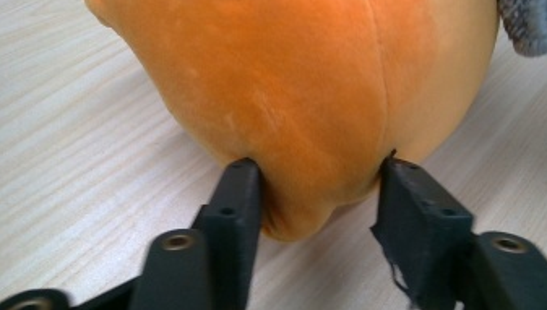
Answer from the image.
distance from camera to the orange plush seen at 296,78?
Roughly 7.8cm.
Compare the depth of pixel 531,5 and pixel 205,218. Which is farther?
Pixel 531,5.
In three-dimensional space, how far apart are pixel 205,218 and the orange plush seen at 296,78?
Roughly 3.6cm.
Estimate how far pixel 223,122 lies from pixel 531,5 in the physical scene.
Roughly 9.8cm.
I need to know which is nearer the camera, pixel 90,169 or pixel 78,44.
Pixel 90,169.
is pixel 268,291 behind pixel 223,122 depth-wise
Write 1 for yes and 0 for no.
1
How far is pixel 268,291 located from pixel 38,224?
Roughly 9.5cm.
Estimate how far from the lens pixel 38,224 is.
Roughly 14.1cm.
